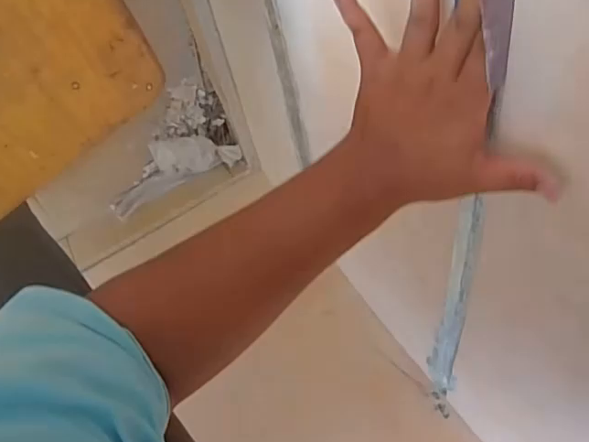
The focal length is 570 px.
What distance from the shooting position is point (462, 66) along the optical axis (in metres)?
0.32

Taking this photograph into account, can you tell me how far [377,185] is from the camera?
1.129ft

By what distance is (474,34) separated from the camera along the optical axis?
1.006 feet

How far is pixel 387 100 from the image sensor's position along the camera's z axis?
1.144ft

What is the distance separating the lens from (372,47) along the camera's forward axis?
35.3 cm

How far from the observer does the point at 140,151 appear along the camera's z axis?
3.751ft

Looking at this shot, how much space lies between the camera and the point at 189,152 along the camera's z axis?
1.15 m

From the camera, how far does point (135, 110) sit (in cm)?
49.0

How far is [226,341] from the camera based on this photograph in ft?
1.16
